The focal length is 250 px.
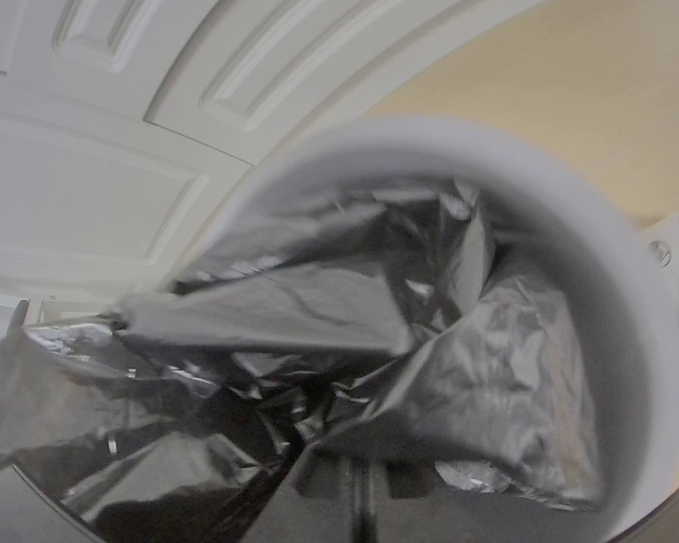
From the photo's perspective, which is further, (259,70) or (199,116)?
(199,116)

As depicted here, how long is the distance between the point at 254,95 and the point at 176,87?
9.5 cm

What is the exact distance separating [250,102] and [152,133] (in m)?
0.134

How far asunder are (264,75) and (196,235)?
1.166ft

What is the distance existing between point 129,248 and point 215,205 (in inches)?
8.39

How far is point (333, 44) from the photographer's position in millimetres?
238

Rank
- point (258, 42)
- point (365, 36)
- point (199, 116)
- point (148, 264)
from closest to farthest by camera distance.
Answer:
point (258, 42)
point (365, 36)
point (199, 116)
point (148, 264)

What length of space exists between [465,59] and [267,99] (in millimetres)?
286

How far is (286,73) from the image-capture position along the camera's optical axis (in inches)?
10.21

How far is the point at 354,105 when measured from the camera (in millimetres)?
342

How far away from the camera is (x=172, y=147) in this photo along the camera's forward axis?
29.2cm

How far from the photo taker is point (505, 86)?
0.242m

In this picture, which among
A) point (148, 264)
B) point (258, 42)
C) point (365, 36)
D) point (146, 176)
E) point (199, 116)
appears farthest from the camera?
point (148, 264)

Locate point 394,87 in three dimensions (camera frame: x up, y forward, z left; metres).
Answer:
(0.280, 0.326, -0.079)

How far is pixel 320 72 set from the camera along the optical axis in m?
0.271

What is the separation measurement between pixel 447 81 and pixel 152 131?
0.403m

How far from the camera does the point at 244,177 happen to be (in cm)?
39.5

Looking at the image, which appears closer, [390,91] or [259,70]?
[259,70]

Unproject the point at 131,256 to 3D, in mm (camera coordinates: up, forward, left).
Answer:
(31, 457, 445)

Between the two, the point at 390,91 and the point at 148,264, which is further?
the point at 148,264

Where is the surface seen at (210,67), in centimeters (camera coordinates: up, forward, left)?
(22.2, 21.5, 14.7)

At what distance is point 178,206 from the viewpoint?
0.400m

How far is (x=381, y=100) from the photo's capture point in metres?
0.346
